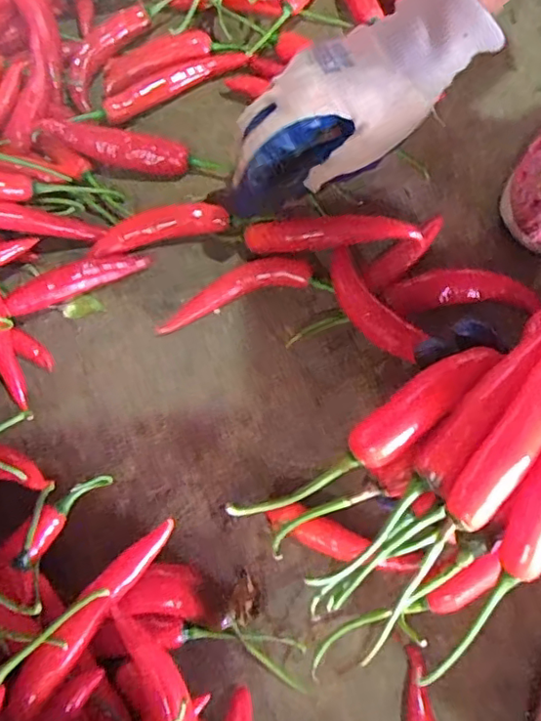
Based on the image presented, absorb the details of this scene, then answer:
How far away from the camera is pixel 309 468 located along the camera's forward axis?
0.369 meters

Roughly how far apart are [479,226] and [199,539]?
294mm

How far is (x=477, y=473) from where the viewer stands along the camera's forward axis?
0.238m

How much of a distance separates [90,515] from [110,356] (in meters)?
0.105

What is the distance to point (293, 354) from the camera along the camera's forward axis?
0.386 metres

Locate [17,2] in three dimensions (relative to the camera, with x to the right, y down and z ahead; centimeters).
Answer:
(-18.6, -26.3, 41.6)

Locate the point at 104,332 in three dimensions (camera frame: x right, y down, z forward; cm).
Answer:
(-11.5, -1.9, 39.9)

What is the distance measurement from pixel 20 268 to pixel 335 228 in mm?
224

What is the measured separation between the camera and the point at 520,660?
33.1 cm

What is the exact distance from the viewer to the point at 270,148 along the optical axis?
1.063ft

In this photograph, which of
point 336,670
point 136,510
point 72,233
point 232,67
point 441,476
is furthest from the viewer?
point 232,67

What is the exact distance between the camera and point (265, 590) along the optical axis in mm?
347

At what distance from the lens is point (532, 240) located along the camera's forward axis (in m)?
0.390

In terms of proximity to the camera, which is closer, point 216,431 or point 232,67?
point 216,431

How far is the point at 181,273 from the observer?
409 millimetres

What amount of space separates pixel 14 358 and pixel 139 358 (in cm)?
8.1

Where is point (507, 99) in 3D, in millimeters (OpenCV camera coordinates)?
(181, -199, 441)

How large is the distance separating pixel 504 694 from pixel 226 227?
328mm

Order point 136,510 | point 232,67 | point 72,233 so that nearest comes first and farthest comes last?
1. point 136,510
2. point 72,233
3. point 232,67

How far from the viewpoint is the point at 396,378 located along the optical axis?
0.371 meters

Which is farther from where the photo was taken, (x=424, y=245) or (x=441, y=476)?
(x=424, y=245)

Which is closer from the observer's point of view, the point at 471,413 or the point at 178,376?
the point at 471,413

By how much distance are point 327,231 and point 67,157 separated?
0.663ft
